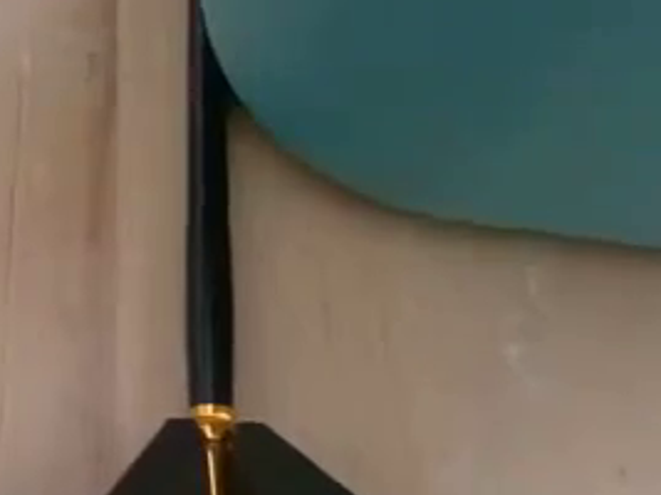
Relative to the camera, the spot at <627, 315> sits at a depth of 12.7 cm.
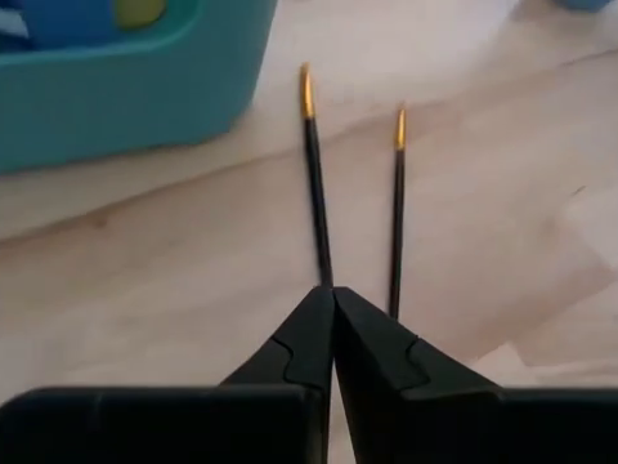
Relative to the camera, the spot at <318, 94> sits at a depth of 24.9 cm.
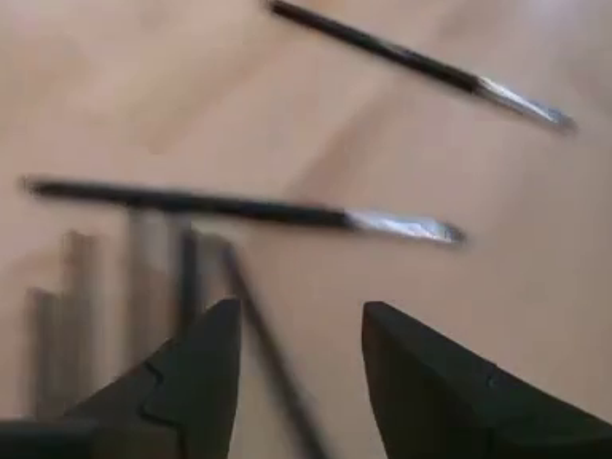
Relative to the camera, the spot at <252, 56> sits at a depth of 21.5 cm.
